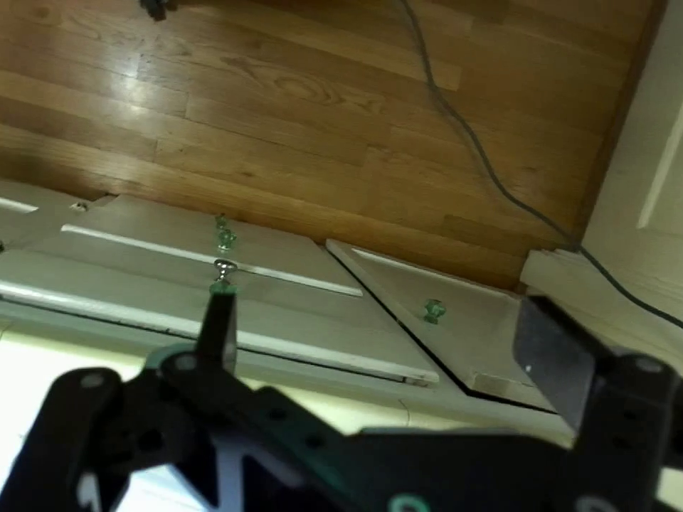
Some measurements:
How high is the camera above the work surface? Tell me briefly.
It's 33.8 cm up.

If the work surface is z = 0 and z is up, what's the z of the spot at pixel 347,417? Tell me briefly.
It's 0.0 cm up.

